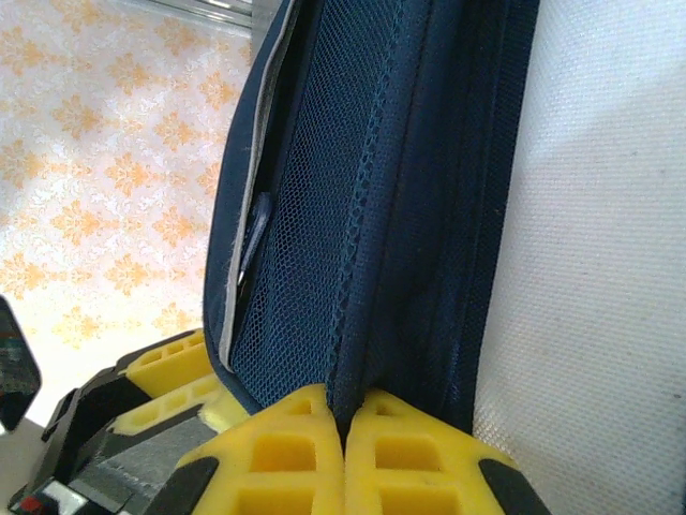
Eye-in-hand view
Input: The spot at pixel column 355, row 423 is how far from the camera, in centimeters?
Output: 7.4 centimeters.
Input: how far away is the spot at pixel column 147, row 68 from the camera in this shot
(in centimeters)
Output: 59.7 centimeters.
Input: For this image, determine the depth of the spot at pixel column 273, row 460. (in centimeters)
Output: 7.2 centimeters.
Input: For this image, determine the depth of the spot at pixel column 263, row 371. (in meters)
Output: 0.127 meters.
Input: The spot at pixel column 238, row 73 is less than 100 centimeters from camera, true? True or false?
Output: True.
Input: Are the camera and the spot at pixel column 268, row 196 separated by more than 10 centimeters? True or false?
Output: True.
